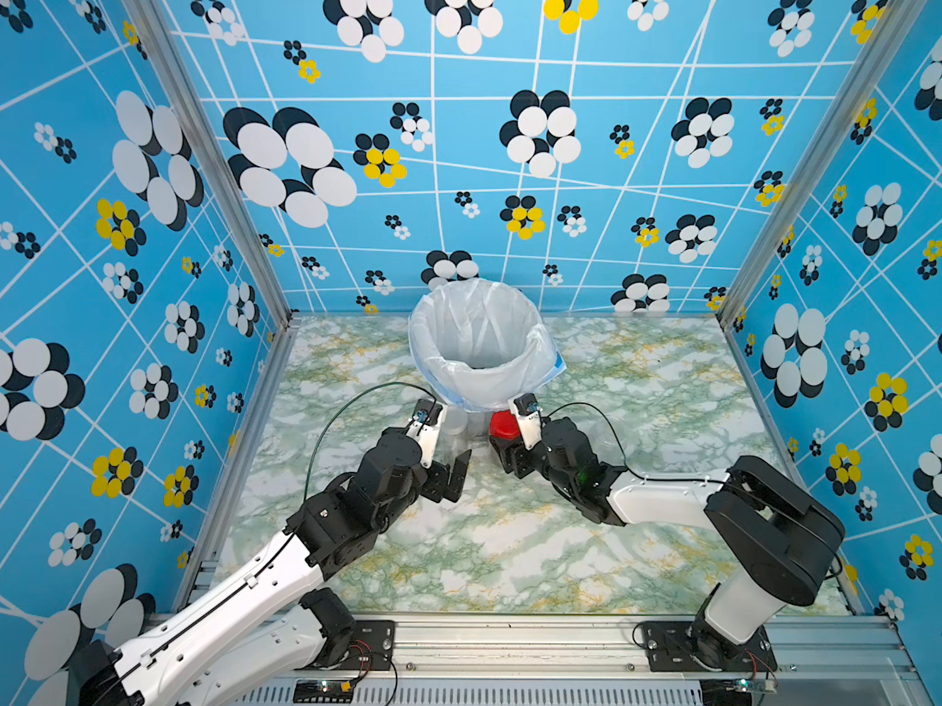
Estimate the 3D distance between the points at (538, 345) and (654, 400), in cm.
39.3
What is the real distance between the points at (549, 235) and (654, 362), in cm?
40.3
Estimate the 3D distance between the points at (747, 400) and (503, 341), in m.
0.58
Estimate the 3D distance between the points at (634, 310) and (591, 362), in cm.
24.7
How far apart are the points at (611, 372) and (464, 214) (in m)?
0.51
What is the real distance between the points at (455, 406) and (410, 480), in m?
0.29
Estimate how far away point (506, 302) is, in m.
0.92
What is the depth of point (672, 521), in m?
0.58
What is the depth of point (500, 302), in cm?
92.4
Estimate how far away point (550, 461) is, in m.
0.72
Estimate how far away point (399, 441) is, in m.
0.57
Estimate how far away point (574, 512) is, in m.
0.90
